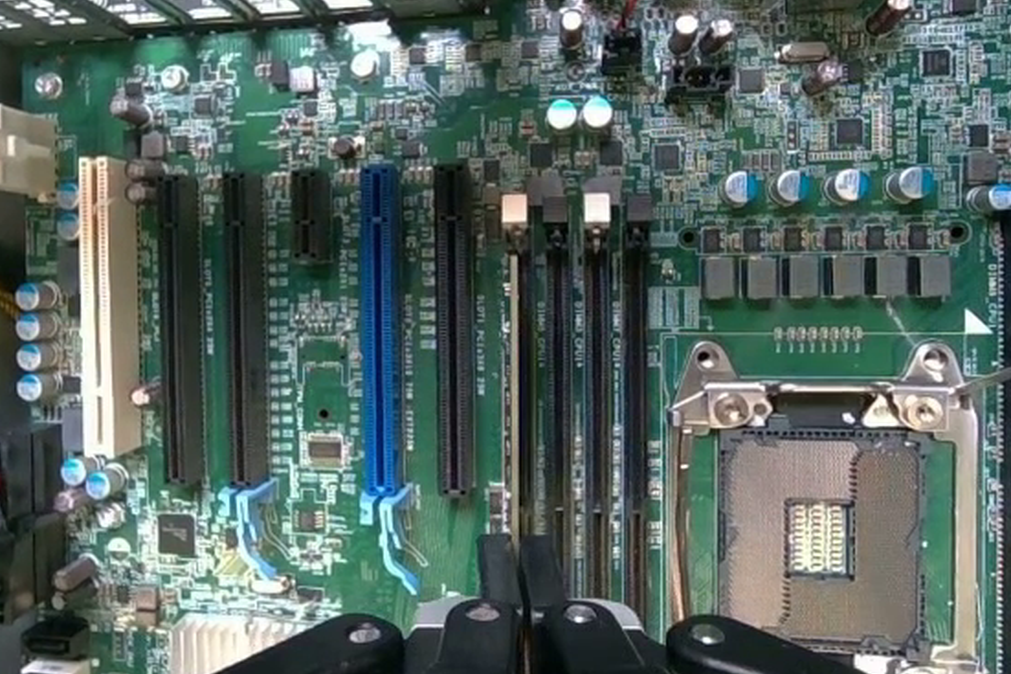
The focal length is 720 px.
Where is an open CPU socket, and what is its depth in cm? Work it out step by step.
Position in the image: (819, 526)
Edges: (717, 520), (976, 522)
Span in the image = sqrt((976 - 717)^2 + (522 - 520)^2) = 259 px
Real span ≈ 6.5 cm
Depth = focal length * real span / span in the image = 720 * 6.5 / 259 = 18.1 cm
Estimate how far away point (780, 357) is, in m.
0.192
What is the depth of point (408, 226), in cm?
20.7
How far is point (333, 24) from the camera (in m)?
0.210
